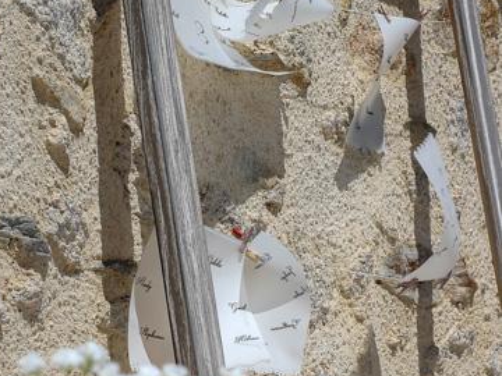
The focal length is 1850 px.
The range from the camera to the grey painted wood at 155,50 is 1.4 meters.
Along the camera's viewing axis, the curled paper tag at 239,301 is 1.5 meters out.
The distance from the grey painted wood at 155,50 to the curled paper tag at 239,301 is 0.2 meters.
